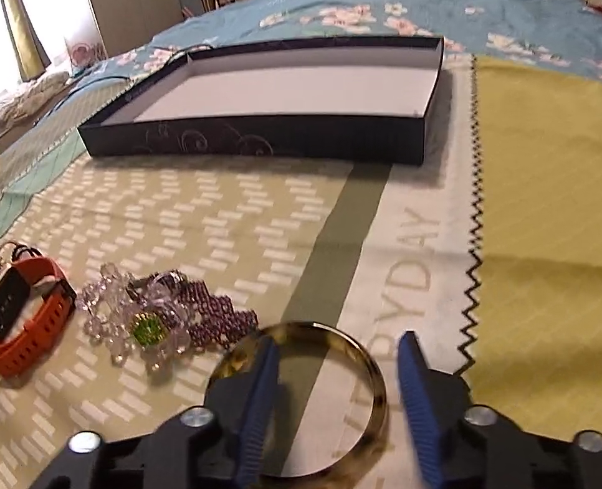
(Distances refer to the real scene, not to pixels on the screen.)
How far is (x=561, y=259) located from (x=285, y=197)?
0.480ft

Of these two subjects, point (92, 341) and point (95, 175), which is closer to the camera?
point (92, 341)

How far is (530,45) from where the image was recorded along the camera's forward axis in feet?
2.19

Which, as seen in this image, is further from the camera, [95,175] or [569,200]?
[95,175]

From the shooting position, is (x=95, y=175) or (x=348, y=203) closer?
(x=348, y=203)

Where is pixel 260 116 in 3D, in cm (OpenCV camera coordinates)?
(-2.6, -7.8, 22.6)

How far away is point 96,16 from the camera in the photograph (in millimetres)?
1940

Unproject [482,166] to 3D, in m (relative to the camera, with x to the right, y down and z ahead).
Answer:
(0.105, -0.047, 0.203)

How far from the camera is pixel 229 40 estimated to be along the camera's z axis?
99.4 cm

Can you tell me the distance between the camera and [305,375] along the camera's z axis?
0.436 feet

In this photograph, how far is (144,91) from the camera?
0.37 meters

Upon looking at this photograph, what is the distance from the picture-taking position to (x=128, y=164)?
0.29m

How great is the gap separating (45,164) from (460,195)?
402 mm

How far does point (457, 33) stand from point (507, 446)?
90.7 cm

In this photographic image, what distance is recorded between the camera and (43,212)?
266 mm

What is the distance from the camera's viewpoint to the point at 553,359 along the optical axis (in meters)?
0.11

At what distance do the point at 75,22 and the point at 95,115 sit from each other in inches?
102.88
